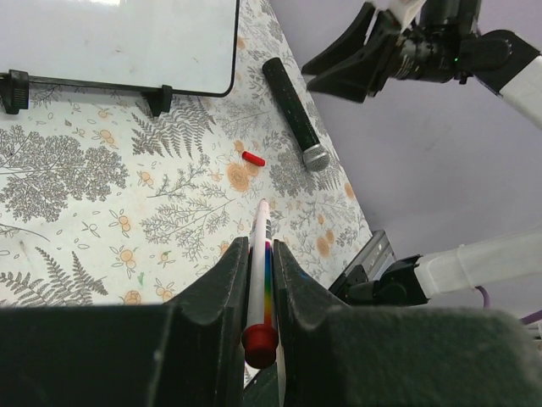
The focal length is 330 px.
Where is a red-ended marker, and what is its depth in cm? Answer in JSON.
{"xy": [247, 156], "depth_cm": 51.8}
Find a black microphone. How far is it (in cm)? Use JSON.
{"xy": [315, 154], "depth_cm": 62.2}
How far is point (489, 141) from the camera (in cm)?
66.3
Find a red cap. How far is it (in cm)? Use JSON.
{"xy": [260, 338], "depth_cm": 8.9}
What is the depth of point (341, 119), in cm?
81.4
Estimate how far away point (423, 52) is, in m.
0.43
